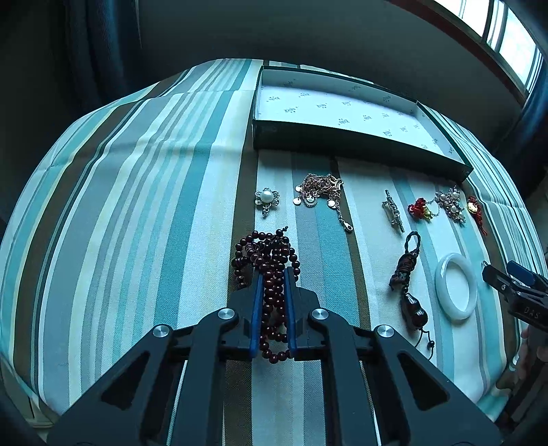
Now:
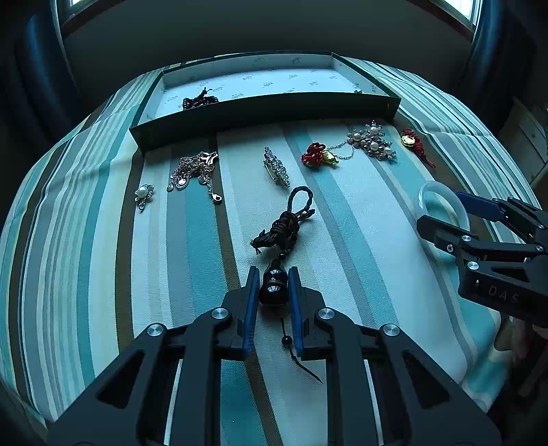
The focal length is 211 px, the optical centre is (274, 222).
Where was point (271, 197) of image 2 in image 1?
[389, 236]
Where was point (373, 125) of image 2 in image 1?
[455, 191]
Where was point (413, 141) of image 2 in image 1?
[476, 209]
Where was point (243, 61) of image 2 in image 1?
[341, 85]
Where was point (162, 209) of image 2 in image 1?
[291, 222]
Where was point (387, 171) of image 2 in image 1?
[459, 233]
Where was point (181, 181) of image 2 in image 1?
[309, 198]
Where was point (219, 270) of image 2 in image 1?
[352, 296]
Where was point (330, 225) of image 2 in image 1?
[426, 270]
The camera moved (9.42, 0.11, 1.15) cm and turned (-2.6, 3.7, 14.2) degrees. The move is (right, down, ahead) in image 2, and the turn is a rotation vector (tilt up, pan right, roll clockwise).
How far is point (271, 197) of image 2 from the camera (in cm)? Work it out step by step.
In image 1: (389, 236)
Lens distortion: too large to triangulate
Depth by eye: about 16.3 cm
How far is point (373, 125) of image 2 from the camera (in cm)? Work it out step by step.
In image 1: (455, 191)
Lens distortion: too large to triangulate
Depth by eye: about 19.5 cm
